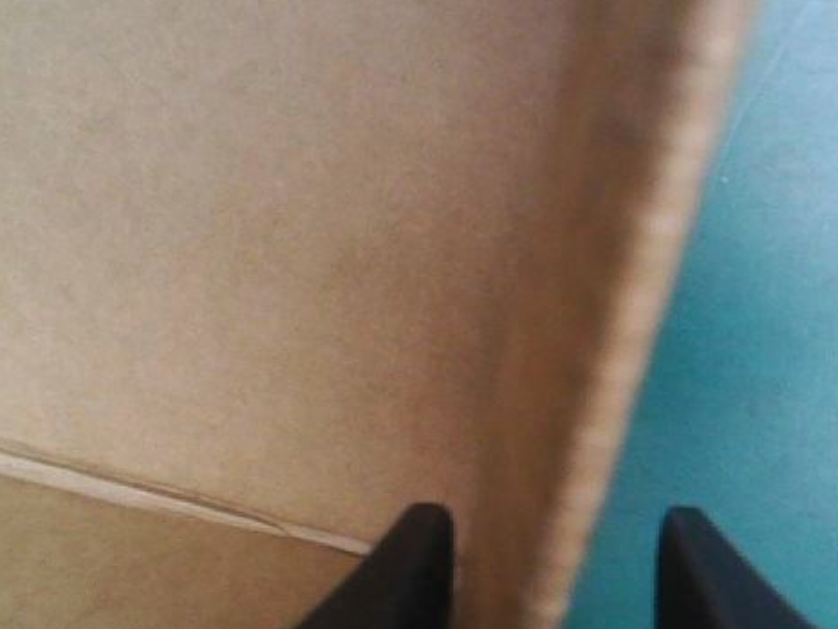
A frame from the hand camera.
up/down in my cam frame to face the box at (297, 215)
up
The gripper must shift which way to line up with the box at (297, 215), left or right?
left
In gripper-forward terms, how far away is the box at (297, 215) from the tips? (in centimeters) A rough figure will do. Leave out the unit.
6
